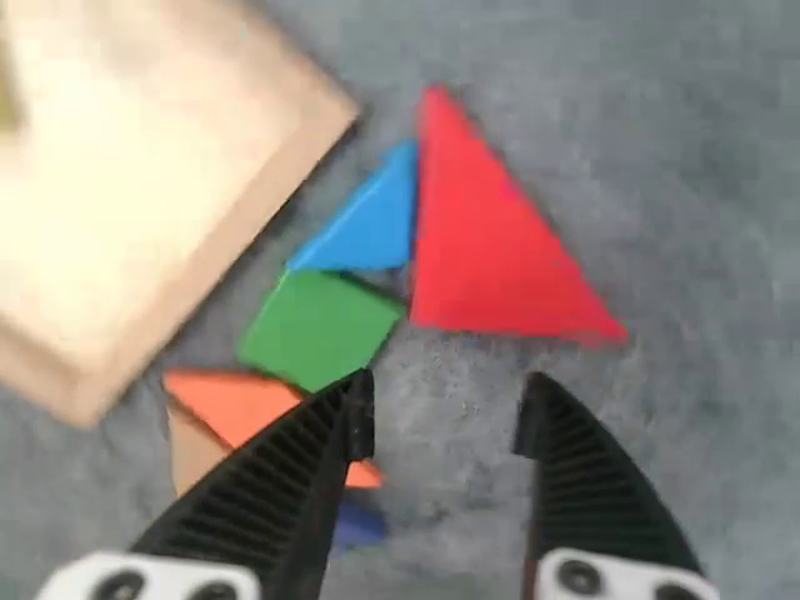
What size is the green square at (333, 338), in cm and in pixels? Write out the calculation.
Physical size ≈ 3.6 cm
Opposite edges: (263, 305), (372, 357)
Apparent size = √((372 − 263)² + (357 − 305)²) = 121 px
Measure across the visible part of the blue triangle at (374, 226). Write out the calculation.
Physical size ≈ 2.5 cm
Opposite edges: (348, 201), (409, 258)
Apparent size = √((409 − 348)² + (258 − 201)²) = 83 px
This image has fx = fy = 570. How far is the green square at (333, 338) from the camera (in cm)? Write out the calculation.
Distance = focal length × physical size ÷ apparent size = 570 × 3.6 ÷ 121 = 17.0 cm
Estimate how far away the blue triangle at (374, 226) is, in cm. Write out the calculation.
Distance = focal length × physical size ÷ apparent size = 570 × 2.5 ÷ 83 = 17.2 cm
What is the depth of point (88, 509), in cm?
18.4
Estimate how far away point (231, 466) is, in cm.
9.2
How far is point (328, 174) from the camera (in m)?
0.164
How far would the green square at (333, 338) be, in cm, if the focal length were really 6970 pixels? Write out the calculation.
Distance = focal length × physical size ÷ apparent size = 6970 × 3.6 ÷ 121 = 207.4 cm
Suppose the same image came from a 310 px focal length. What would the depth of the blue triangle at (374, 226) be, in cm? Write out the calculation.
Distance = focal length × physical size ÷ apparent size = 310 × 2.5 ÷ 83 = 9.3 cm
